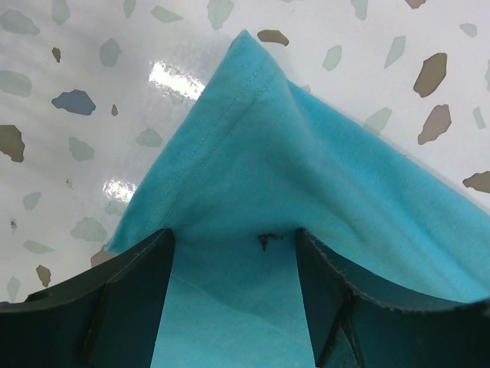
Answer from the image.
How far should the end effector advance along its axis to be level with the turquoise cloth at [262, 160]? In centimetres, please. Tell me briefly.
2.3 centimeters more.
Determine if the turquoise cloth at [262, 160] is positioned left of the end effector. True or false?
false
